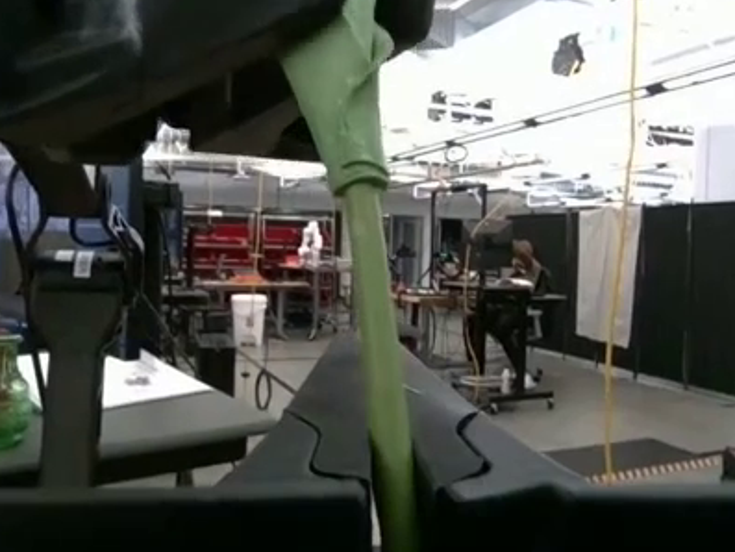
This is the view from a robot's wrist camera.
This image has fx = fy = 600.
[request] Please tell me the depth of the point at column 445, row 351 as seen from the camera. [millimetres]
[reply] 5945 millimetres.
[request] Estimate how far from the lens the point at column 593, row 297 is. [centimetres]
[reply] 632.3 centimetres.
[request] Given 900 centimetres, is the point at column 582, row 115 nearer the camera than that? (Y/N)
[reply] Y.
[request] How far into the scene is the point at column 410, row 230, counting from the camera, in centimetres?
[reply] 604.9 centimetres.
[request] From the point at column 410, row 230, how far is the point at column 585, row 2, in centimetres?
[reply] 263.8 centimetres.
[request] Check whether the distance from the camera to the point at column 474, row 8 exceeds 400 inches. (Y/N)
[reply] N.
